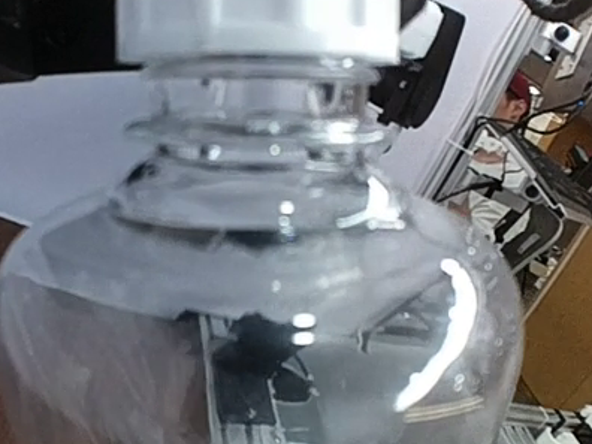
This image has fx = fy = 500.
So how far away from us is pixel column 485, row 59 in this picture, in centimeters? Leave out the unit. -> 70.3
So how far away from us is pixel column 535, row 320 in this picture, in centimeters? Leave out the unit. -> 284.0
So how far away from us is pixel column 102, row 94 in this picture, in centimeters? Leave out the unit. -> 62.3
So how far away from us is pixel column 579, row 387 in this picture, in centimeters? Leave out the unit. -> 234.5
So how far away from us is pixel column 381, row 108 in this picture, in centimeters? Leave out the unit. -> 46.8
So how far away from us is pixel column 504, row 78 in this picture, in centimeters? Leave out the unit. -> 70.5
